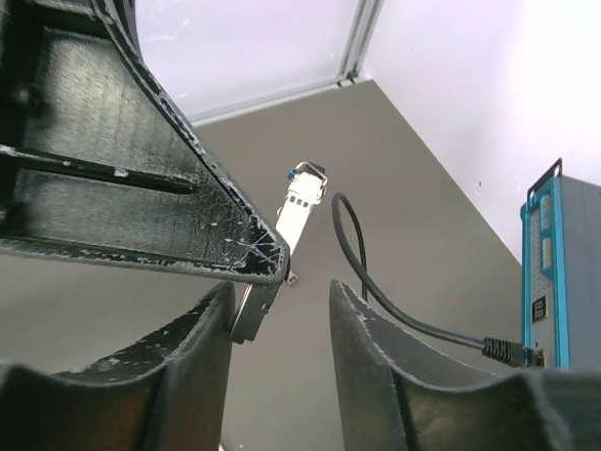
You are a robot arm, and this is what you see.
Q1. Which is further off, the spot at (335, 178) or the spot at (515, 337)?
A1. Farther: the spot at (335, 178)

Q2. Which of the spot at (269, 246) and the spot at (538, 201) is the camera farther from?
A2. The farther one is the spot at (538, 201).

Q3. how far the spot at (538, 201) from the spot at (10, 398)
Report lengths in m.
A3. Around 0.339 meters, point to point.

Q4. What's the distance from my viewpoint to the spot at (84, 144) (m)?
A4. About 0.104 meters.

